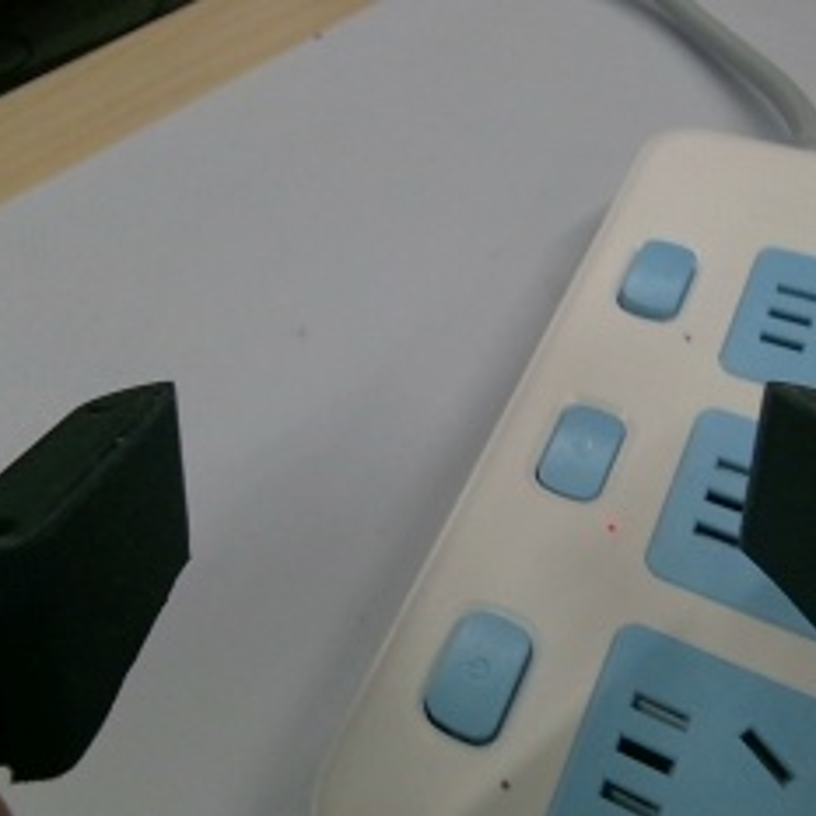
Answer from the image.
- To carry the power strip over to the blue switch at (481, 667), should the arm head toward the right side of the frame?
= no
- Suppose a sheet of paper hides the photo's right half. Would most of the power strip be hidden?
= yes
